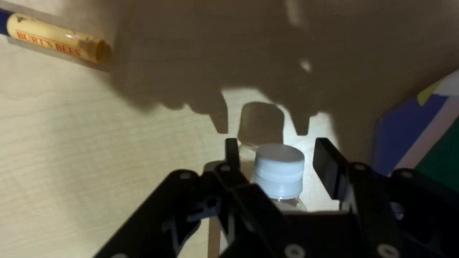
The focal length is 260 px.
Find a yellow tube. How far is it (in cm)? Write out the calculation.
Pixel: (80, 45)
Edge pixels: (55, 50), (62, 28)
Span in the image = sqrt((62 - 55)**2 + (50 - 28)**2) = 23 px
Actual span ~ 1.4 cm
Depth = focal length * actual span / span in the image = 260 * 1.4 / 23 = 15.8 cm
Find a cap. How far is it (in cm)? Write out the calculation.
Pixel: (279, 158)
Edge pixels: (276, 198), (280, 144)
Span in the image = sqrt((280 - 276)**2 + (198 - 144)**2) = 54 px
Actual span ~ 3.5 cm
Depth = focal length * actual span / span in the image = 260 * 3.5 / 54 = 16.9 cm
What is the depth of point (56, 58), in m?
0.18
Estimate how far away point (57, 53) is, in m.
0.18
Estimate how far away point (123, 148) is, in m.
0.20
